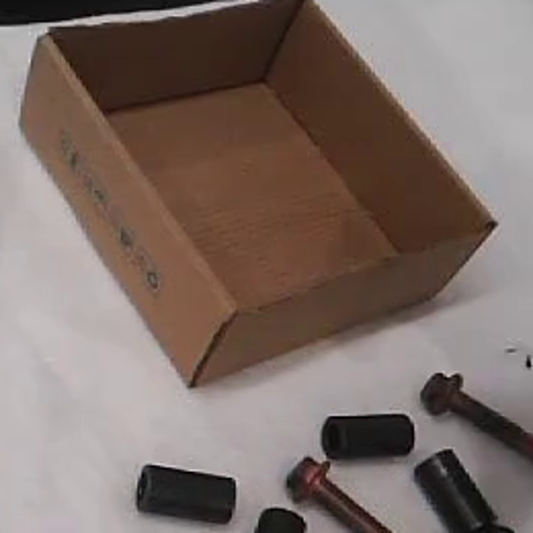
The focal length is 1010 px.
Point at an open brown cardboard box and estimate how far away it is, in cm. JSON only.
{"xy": [134, 253], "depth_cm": 40.5}
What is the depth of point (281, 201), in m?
0.478
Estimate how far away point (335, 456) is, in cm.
40.3
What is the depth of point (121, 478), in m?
0.372
